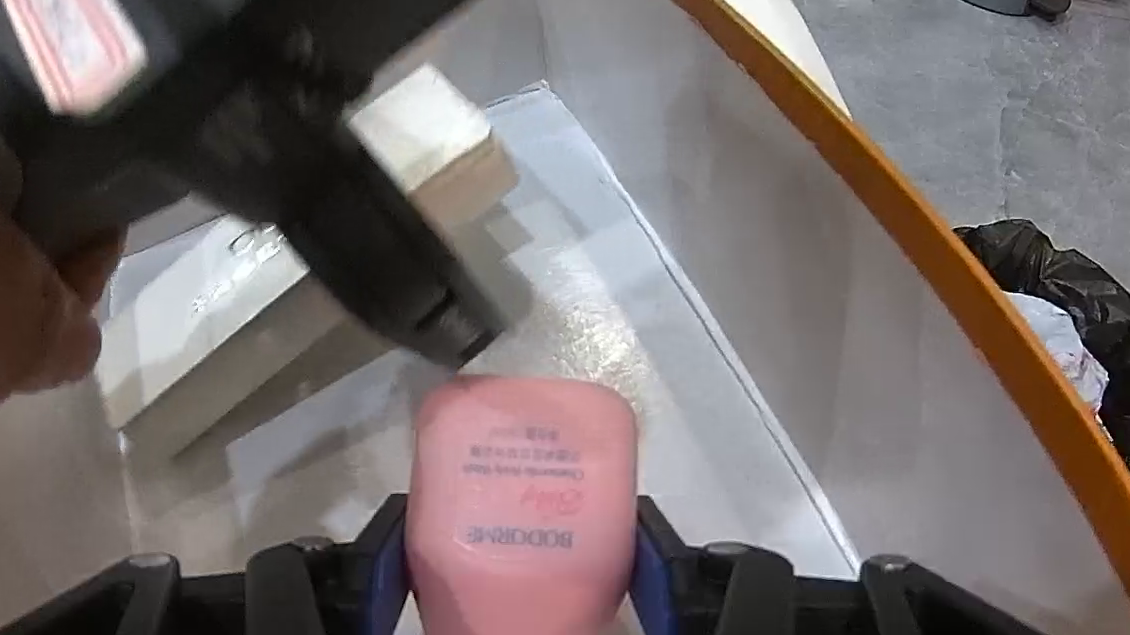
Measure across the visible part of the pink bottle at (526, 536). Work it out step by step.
Physical size: about 3.5 cm
Opposite edges: (405, 534), (635, 539)
Size in the image = sqrt((635 - 405)^2 + (539 - 534)^2) = 230 px
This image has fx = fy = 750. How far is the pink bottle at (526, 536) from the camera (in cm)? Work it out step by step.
Depth = focal length * physical size / size in the image = 750 * 3.5 / 230 = 11.4 cm
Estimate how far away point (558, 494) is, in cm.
11.0
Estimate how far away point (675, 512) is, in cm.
20.4
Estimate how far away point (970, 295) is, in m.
0.112
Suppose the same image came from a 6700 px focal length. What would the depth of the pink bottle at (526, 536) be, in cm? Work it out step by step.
Depth = focal length * physical size / size in the image = 6700 * 3.5 / 230 = 102.0 cm
